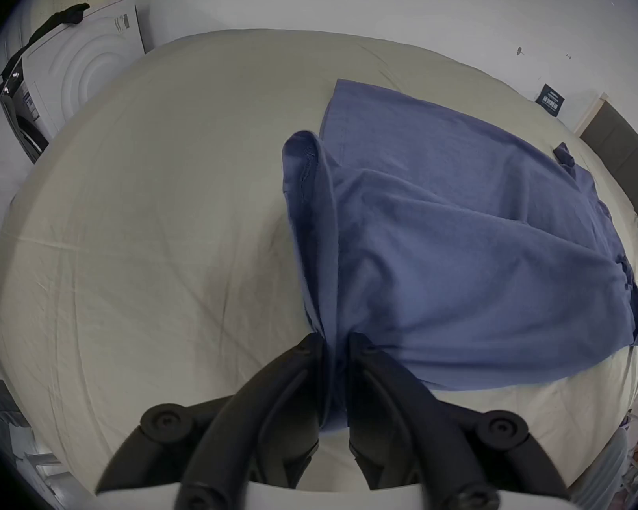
The photo places point (x=253, y=169) at a depth of 16.9 centimeters.
Of the two, point (x=329, y=55) and point (x=391, y=395), the farther is point (x=329, y=55).
From the lens, point (x=378, y=179) is about 15.5 centimeters away.
The segment joining point (x=391, y=395) and point (x=253, y=169) has a length of 17.6 centimeters.
Point (x=378, y=179) and point (x=301, y=54) sit about 37.3 centimeters from each other.
